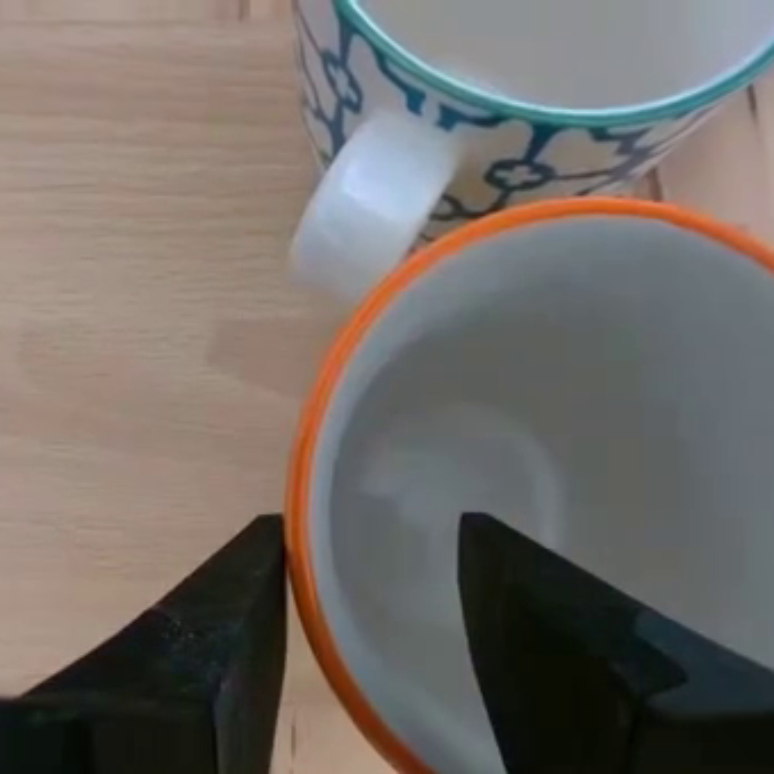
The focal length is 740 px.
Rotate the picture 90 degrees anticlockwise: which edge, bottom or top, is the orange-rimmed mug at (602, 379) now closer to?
Top
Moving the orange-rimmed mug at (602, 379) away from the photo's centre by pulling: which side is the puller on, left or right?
Right
